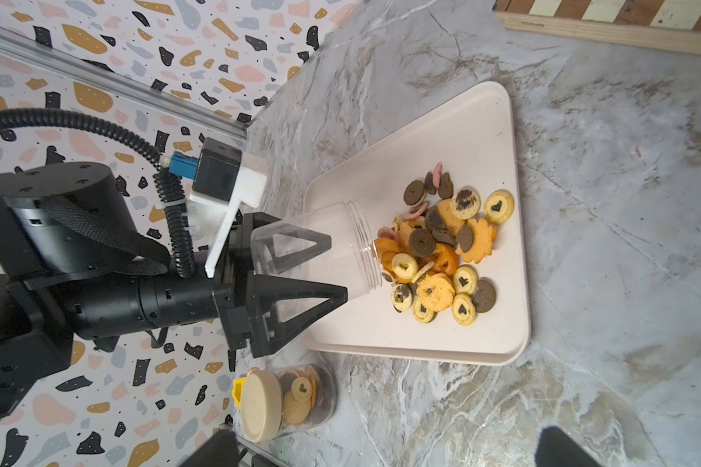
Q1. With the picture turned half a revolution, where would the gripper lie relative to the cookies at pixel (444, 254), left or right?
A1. right

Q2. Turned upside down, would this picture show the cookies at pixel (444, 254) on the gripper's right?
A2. no

